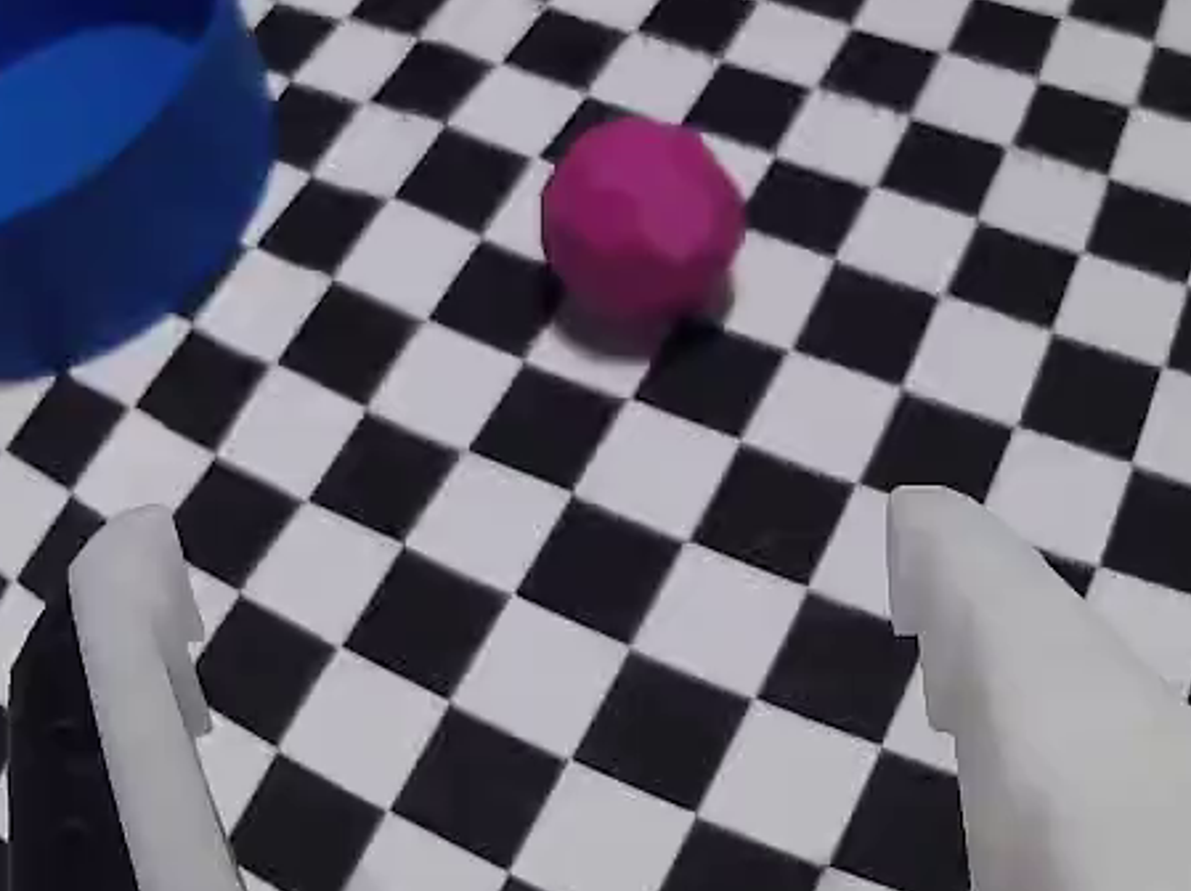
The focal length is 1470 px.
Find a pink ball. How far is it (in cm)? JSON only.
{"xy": [640, 200], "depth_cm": 22.7}
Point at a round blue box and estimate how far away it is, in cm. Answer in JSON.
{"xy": [43, 112], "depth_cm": 28.5}
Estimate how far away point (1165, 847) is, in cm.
6.8
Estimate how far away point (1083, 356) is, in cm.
24.3
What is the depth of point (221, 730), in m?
0.200
